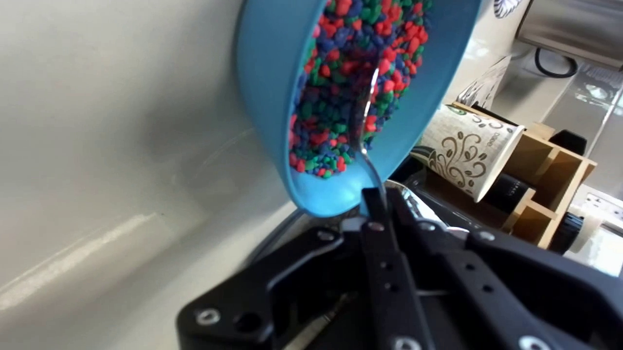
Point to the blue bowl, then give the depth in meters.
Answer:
(263,73), 0.146 meters

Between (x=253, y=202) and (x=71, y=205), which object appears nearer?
(x=71, y=205)

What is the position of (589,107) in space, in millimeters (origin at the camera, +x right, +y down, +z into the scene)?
(612, -152, 797)

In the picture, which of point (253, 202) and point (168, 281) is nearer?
point (168, 281)

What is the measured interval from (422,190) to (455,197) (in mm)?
53

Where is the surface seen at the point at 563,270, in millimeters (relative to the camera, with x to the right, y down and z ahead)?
(71, 27, 102)

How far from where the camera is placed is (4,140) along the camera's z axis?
123 mm

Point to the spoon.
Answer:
(361, 131)

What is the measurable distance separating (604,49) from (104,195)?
707 millimetres

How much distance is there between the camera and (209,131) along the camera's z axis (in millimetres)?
193

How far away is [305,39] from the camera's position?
11.9 centimetres

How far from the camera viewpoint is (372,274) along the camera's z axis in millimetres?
93

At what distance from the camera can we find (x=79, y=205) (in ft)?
0.515

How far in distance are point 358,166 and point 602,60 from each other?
1.856ft

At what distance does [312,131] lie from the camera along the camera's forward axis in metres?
0.205

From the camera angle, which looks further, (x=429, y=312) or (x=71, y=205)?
(x=71, y=205)

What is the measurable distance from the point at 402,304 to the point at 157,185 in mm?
147

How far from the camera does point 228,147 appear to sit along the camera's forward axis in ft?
0.692

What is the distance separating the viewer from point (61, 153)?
0.140m
